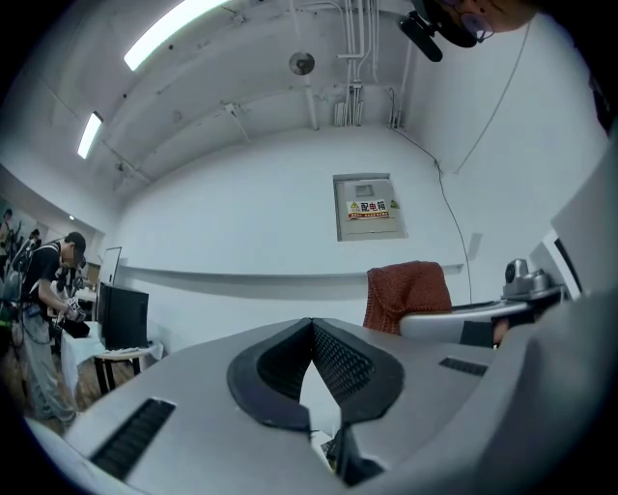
1. How far away from the viewer does the electrical panel at x=366, y=208 sit?
(1) 153.4 centimeters (2) 99.4 centimeters
2
2. Okay, the surface at x=294, y=199 versus the surface at x=281, y=161: which one's closer to the camera?
(1) the surface at x=281, y=161 (2) the surface at x=294, y=199
2
3. depth from camera for the surface at x=344, y=182
(1) 169.0 centimeters (2) 111.1 centimeters
2
4. I want to know how far the electrical panel at x=366, y=208 is from the surface at x=294, y=199.
(1) 29.8 centimeters (2) 54.1 centimeters (3) 98.1 centimeters (4) 16.4 centimeters
2
5. How far does the surface at x=375, y=231 lie from the point of view of this shot?
(1) 92.1 centimeters (2) 146.1 centimeters
1
